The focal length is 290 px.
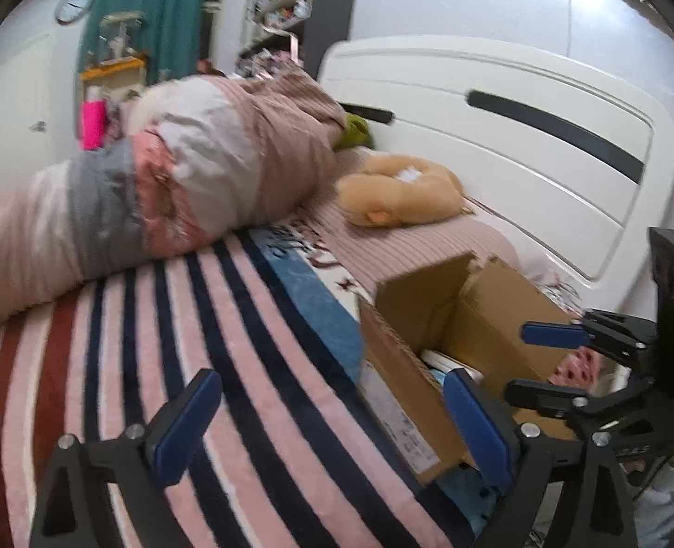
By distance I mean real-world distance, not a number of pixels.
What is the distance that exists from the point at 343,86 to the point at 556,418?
1364 mm

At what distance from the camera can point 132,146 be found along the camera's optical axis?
1.368 ft

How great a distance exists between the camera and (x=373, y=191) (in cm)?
52.1

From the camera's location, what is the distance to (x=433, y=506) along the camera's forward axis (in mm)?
215

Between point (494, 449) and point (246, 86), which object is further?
point (246, 86)

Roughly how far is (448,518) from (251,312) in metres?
0.401

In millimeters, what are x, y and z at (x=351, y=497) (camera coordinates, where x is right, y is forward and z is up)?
(16, 224, -225)

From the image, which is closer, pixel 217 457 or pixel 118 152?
pixel 217 457

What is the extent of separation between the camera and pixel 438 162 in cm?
79.7

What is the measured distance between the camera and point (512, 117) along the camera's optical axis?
561 millimetres

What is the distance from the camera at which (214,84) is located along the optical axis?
447mm

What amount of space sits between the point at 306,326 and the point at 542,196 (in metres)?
0.628

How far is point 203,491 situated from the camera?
0.204 meters

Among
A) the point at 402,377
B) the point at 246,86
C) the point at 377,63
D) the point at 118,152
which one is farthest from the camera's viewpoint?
the point at 377,63

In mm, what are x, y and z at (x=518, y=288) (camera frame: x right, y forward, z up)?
(205, 274, -14)

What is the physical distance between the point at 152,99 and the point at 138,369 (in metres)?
1.843

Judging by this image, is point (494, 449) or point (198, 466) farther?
point (198, 466)

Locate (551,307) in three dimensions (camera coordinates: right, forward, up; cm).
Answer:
(23.2, 24.2, -3.2)

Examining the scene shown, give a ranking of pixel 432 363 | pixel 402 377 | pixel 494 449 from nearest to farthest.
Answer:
pixel 494 449 → pixel 402 377 → pixel 432 363

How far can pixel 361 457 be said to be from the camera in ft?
0.868

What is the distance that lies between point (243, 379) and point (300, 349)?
9.3cm

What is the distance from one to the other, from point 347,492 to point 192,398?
9.28 inches

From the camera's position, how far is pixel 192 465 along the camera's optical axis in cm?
22.4
